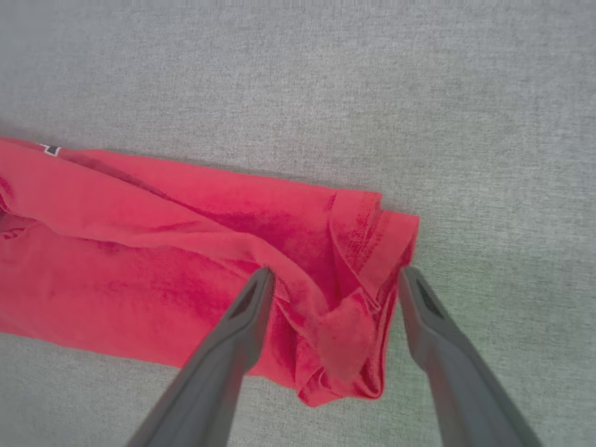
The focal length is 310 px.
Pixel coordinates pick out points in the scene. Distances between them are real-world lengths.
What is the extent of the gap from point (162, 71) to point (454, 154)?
0.619ft

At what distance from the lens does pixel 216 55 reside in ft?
0.648

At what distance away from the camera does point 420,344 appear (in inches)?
3.18

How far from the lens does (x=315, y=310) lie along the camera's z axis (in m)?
0.129

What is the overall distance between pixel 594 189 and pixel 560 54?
0.231ft

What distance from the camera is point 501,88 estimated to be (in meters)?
0.144

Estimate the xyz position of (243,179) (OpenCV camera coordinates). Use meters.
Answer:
(-0.027, -0.022, 0.157)

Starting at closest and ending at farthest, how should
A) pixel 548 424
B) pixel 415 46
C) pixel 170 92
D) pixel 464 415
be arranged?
pixel 464 415, pixel 548 424, pixel 415 46, pixel 170 92

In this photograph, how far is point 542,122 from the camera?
136 millimetres

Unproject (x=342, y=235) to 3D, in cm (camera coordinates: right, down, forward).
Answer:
(2.0, 0.5, 13.5)

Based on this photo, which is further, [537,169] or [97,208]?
[97,208]

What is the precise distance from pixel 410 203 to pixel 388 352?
2.88 inches

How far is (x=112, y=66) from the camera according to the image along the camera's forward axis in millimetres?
225

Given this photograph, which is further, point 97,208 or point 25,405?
point 25,405

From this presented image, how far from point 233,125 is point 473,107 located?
5.15 inches

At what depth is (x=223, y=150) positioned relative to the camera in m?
0.184

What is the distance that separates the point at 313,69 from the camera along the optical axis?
0.575 feet
